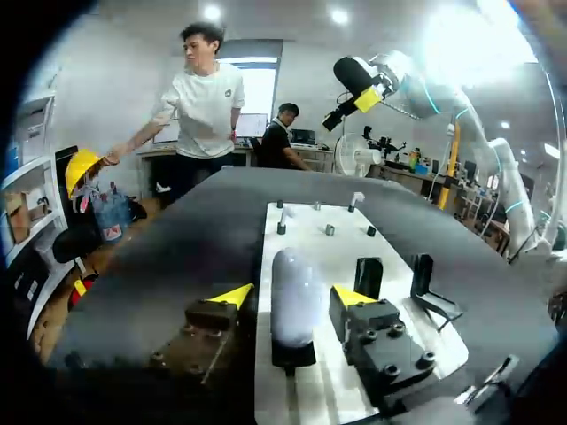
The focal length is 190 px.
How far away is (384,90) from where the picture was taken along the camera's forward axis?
0.218 meters

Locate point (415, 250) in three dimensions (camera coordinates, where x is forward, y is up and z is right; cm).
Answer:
(21.6, -4.7, 17.3)

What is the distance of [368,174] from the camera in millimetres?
1829

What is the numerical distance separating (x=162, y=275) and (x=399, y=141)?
10.728 feet

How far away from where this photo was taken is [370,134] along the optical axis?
251.3 centimetres

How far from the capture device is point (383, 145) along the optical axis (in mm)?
1620

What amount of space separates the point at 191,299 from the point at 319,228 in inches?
6.80

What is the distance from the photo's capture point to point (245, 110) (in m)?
2.489

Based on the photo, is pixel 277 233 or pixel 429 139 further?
pixel 429 139

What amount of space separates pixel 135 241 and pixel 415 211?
0.536 metres

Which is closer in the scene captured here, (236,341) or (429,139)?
(236,341)

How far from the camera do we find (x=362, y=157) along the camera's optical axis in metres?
1.083

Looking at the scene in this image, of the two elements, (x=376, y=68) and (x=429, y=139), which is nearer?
(x=376, y=68)

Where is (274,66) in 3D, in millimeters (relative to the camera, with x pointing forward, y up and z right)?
(2191, 2320, -274)

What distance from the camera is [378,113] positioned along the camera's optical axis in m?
2.366

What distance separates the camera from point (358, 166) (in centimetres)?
113.7

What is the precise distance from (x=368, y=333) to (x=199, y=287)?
5.29 inches
